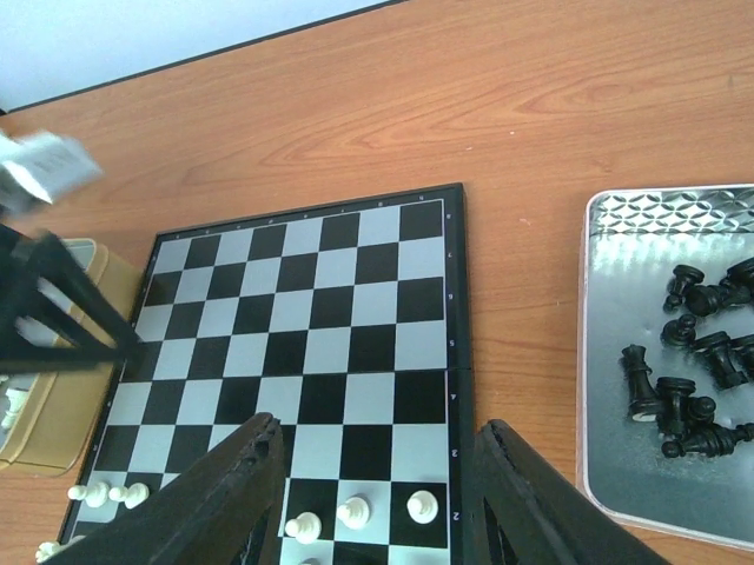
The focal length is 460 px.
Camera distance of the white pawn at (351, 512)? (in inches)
9.5
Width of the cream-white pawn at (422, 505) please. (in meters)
0.016
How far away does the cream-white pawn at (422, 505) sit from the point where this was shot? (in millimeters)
240
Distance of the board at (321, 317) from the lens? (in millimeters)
324
